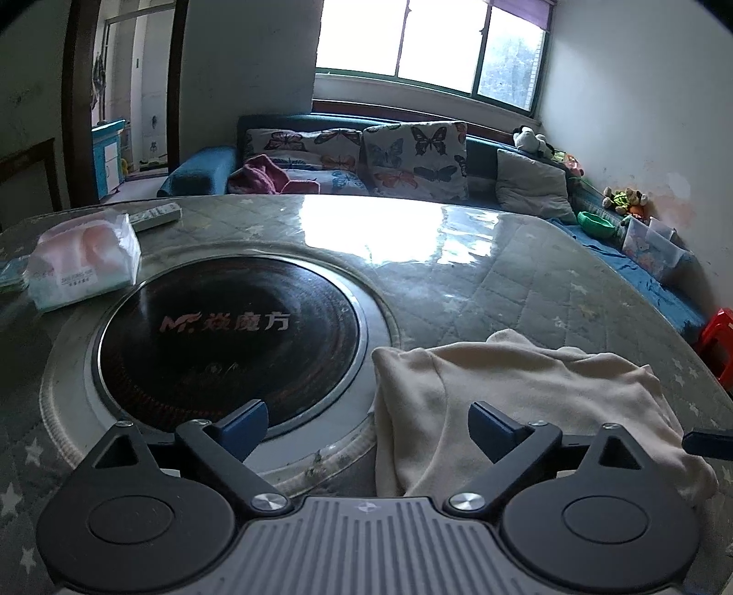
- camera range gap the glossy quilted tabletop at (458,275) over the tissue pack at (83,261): 15.2 cm
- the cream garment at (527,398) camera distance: 20.4 cm
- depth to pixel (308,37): 134.9 cm
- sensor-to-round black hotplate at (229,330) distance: 25.9 cm
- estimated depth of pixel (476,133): 222.2 cm
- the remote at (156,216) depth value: 38.2 cm
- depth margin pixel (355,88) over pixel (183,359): 185.7 cm
